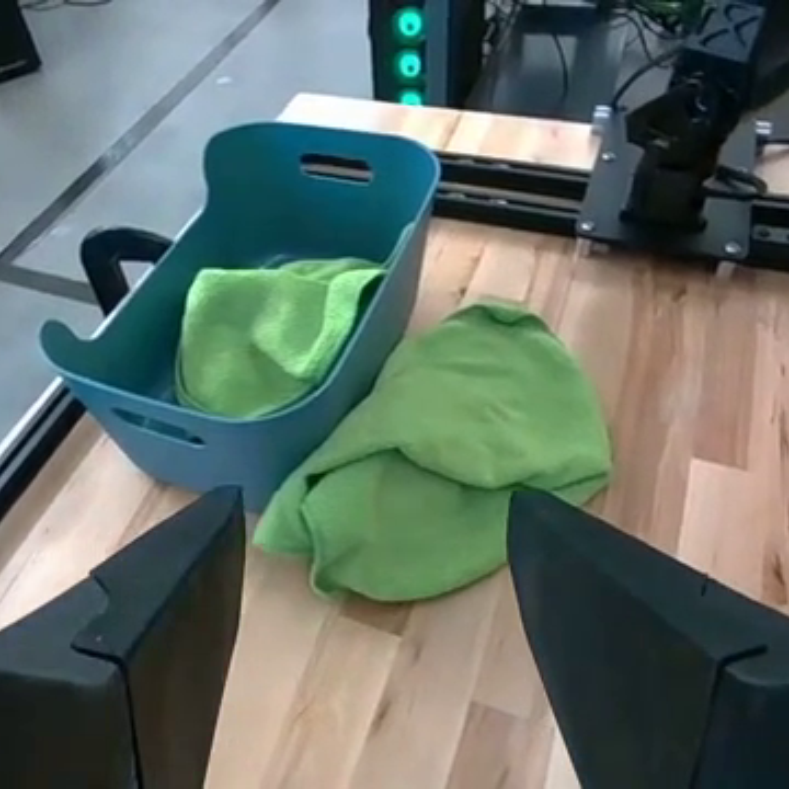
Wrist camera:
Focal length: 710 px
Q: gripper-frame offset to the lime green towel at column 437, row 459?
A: Right 2.2in; down 4.6in; forward 11.1in
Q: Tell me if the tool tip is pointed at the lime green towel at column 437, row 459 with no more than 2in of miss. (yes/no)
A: No
